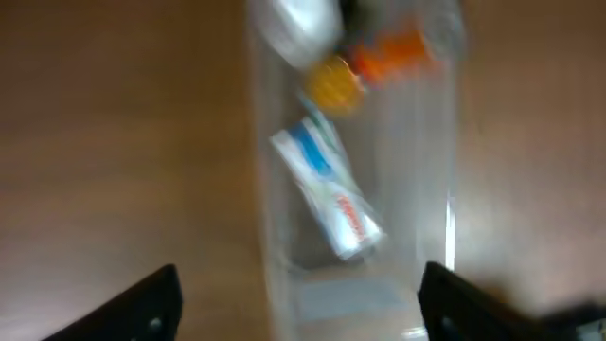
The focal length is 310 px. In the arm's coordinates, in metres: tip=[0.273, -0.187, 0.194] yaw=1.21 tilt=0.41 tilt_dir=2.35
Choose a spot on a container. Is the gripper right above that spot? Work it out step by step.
Container: pixel (445, 227)
Spot straight below the gripper: (264, 188)
Offset right in the picture ≈ 0.201 m
Offset up in the picture ≈ -0.049 m
Picture right, in the arm's axes = (cos(yaw), sin(yaw)) = (cos(1.21), sin(1.21)) = (0.353, 0.936)
Picture up, in the arm's axes = (-sin(yaw), cos(yaw)) = (-0.936, 0.353)
Move = offset right × picture right + offset up × picture up = 0.201 × (0.353, 0.936) + (-0.049) × (-0.936, 0.353) = (0.117, 0.171) m
New position = tip + move = (0.273, -0.187) + (0.117, 0.171) = (0.390, -0.016) m
Length of the move = √(0.117² + 0.171²) = 0.207 m
Lined up (within 0.02 m)? 0.207 ≥ 0.02, so no
